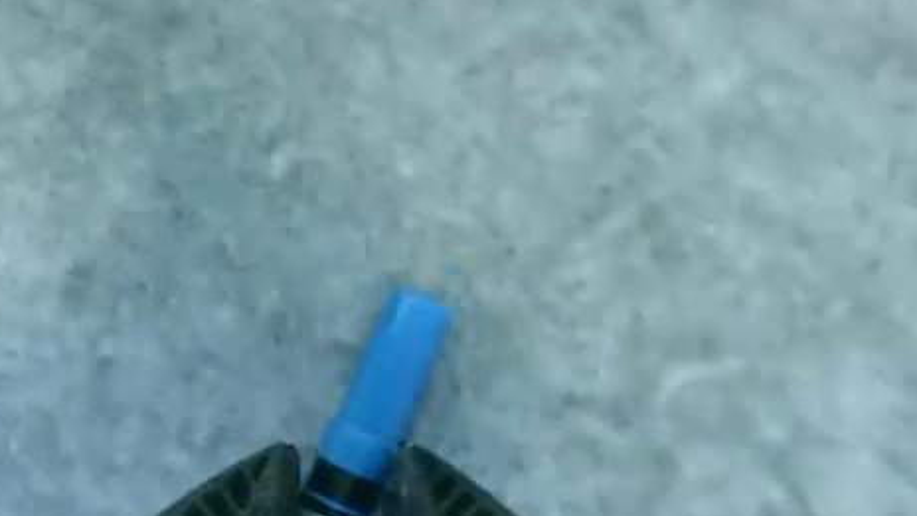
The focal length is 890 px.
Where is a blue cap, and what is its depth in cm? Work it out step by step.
Pixel: (360, 439)
Edge pixels: (347, 469), (430, 296)
Apparent size = sqrt((430 - 347)**2 + (469 - 296)**2) = 192 px
Physical size ~ 2.8 cm
Distance = focal length * physical size / apparent size = 890 * 2.8 / 192 = 13.0 cm
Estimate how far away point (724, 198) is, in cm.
12.9
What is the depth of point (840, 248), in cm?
12.5
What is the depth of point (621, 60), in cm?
13.5
